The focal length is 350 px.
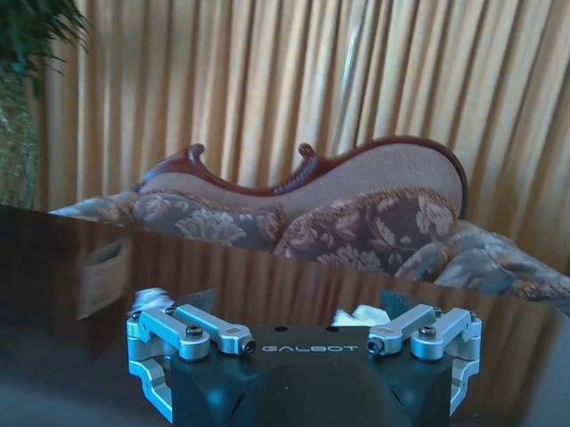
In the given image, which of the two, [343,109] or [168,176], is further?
[343,109]

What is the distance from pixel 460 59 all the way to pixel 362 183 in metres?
1.090

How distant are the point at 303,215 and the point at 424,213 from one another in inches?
19.92

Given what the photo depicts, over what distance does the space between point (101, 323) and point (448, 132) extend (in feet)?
7.318

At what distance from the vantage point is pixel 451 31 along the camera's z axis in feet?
6.599

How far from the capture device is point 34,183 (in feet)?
6.474

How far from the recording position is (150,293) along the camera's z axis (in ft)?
1.174

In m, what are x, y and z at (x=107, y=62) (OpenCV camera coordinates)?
(-1.148, -1.012, 2.280)

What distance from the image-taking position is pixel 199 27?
2170 mm

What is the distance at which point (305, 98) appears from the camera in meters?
2.164

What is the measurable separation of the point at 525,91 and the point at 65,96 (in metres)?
2.916

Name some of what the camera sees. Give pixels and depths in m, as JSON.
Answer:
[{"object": "white scrap", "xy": [359, 316], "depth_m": 0.401}]

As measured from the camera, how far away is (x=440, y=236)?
55.57 inches

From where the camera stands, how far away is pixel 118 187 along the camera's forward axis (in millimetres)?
2459

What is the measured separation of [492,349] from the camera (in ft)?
1.355

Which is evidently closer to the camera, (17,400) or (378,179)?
(17,400)

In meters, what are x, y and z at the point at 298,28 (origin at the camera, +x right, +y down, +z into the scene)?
(0.104, -1.129, 2.082)

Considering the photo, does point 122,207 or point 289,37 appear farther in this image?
point 289,37
